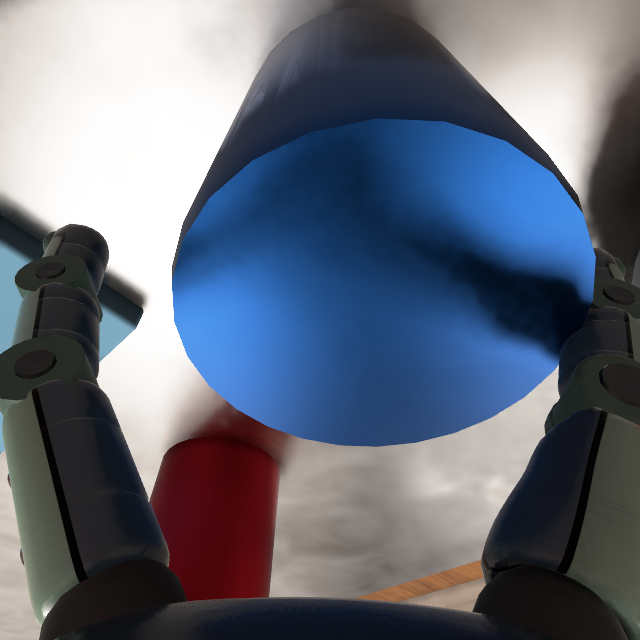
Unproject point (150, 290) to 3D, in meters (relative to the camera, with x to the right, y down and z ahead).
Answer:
(-0.065, -0.011, 0.175)

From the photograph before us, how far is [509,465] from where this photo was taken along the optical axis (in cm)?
24.9

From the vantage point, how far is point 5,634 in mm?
461

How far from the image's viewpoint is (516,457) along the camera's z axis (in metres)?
0.244

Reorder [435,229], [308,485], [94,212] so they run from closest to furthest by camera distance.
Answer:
[435,229], [94,212], [308,485]

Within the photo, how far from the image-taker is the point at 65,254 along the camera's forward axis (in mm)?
79

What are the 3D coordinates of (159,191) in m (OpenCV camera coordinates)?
(-0.052, -0.042, 0.149)

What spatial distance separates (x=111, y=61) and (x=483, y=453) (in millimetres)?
233

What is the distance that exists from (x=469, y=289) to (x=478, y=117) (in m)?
0.023

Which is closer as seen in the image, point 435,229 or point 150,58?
point 435,229

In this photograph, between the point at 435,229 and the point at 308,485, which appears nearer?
the point at 435,229

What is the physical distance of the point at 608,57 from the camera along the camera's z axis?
0.122m

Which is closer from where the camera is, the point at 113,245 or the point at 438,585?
the point at 113,245

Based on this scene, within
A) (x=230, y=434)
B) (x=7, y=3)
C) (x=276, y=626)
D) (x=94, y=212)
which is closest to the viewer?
(x=276, y=626)

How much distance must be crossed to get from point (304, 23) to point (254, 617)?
129 millimetres

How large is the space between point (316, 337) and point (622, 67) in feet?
0.391

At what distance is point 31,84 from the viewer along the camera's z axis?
12.8 centimetres

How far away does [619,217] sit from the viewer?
152 mm

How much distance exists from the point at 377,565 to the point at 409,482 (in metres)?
0.116

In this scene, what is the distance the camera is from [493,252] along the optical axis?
0.063 meters

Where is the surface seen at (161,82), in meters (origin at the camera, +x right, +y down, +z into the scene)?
(-0.044, -0.066, 0.128)

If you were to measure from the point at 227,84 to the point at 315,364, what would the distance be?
92mm

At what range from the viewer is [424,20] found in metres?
0.117
